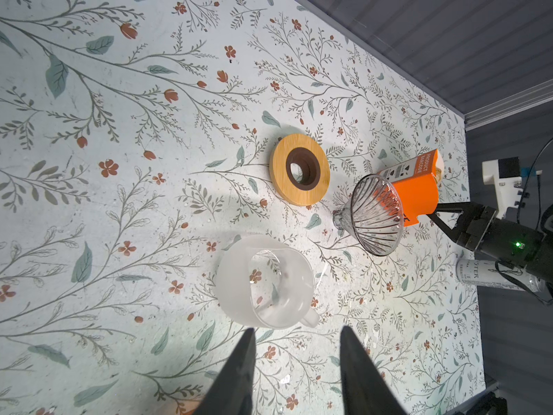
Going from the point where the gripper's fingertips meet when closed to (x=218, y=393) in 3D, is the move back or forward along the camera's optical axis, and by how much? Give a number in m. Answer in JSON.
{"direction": "back", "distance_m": 0.029}

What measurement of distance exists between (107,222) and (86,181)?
4.2cm

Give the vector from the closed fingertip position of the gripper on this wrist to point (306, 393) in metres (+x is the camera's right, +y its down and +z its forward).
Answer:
(0.035, 0.196, 0.235)

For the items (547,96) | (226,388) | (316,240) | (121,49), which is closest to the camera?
(226,388)

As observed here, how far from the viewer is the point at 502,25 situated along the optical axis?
434mm

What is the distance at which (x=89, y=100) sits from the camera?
0.257 m

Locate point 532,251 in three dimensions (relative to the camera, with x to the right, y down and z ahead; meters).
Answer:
(0.350, 0.057, 0.287)

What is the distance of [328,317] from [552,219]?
331 mm

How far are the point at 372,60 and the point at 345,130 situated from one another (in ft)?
0.620

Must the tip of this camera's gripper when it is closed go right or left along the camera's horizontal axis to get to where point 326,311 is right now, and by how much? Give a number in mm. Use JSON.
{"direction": "right", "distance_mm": 71}

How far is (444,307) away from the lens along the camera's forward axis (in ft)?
1.669

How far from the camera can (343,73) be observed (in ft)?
1.437

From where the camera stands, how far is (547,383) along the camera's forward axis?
19.90 inches

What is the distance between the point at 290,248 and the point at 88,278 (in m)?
0.196

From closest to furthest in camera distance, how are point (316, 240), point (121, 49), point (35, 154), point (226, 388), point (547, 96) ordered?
point (226, 388), point (35, 154), point (121, 49), point (316, 240), point (547, 96)

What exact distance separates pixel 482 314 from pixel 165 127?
901 millimetres

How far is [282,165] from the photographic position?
1.062ft

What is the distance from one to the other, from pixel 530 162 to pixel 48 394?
3.283ft

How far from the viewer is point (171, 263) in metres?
0.273

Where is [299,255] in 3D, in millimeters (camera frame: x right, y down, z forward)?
(26, 49, 253)

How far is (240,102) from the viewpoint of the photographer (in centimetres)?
33.4

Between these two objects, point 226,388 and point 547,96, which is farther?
point 547,96

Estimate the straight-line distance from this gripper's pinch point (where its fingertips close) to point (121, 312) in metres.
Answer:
0.228

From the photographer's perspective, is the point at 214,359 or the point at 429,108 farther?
the point at 429,108

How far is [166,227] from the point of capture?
10.81 inches

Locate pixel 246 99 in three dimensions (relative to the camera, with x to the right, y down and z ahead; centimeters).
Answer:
(-4.1, -14.4, 33.9)

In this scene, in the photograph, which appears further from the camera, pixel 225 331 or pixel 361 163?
pixel 361 163
